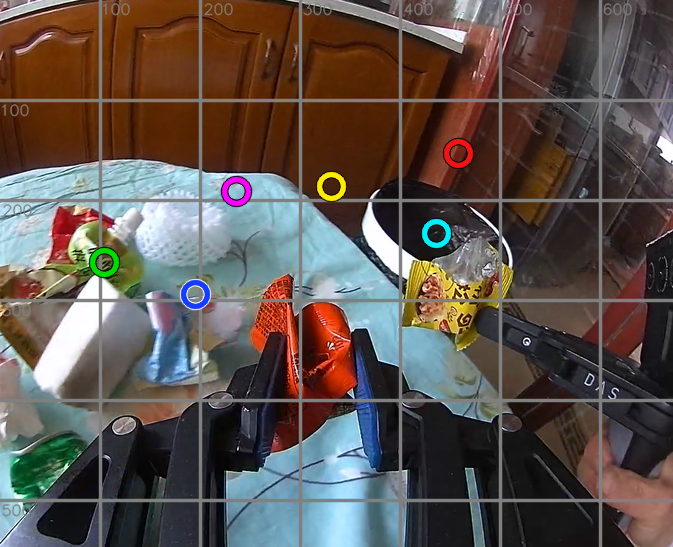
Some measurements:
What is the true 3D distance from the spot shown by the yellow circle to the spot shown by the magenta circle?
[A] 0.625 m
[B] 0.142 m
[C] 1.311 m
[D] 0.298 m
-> [A] 0.625 m
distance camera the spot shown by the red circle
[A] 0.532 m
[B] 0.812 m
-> [B] 0.812 m
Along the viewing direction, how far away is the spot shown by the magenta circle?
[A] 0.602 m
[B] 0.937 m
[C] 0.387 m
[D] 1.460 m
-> [C] 0.387 m
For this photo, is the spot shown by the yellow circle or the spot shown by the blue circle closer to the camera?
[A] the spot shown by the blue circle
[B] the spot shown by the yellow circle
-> [A] the spot shown by the blue circle
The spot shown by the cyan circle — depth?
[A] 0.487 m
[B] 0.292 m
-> [A] 0.487 m
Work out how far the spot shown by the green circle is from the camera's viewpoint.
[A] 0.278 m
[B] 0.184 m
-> [B] 0.184 m
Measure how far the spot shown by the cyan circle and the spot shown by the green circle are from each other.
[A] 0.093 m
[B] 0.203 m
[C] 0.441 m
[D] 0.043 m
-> [C] 0.441 m
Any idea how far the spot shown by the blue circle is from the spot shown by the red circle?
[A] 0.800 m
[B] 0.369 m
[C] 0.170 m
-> [A] 0.800 m
